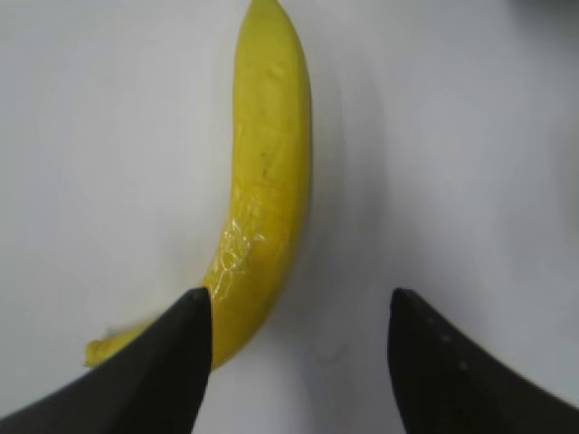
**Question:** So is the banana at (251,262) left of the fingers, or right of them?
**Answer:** left

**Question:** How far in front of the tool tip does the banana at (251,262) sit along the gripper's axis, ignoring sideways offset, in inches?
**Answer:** 2.9

